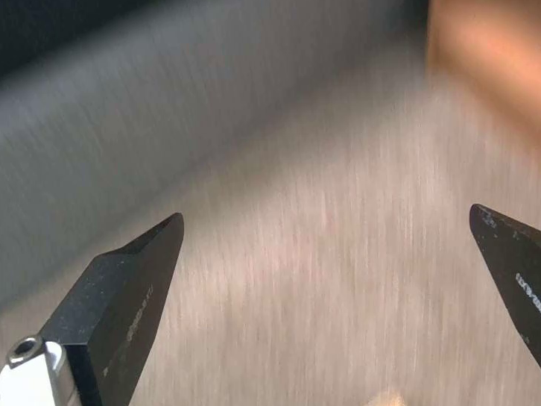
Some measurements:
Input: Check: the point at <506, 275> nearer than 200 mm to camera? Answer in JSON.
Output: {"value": true}
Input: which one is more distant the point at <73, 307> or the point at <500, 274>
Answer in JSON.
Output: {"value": "point at <500, 274>"}
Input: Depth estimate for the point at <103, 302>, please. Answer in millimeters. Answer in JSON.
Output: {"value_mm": 86}
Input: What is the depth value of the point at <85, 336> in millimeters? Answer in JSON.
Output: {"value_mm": 78}
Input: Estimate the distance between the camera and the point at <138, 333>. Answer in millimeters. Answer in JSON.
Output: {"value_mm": 98}
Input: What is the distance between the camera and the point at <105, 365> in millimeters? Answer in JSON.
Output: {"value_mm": 83}
